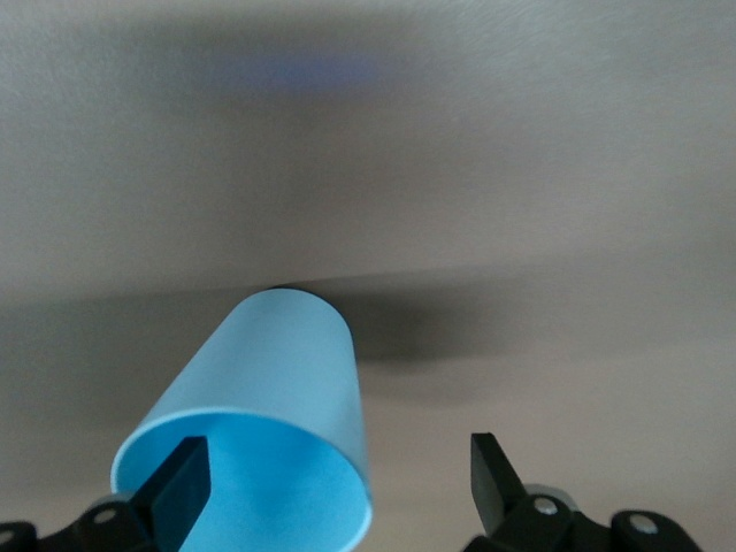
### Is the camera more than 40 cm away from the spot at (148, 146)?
No.

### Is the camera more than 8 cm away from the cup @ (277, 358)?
Yes.

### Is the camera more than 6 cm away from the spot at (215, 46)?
Yes.

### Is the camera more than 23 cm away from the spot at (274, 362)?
No.

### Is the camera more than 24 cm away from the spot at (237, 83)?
No.

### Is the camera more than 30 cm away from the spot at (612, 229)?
No.

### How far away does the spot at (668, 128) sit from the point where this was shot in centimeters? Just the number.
15.7

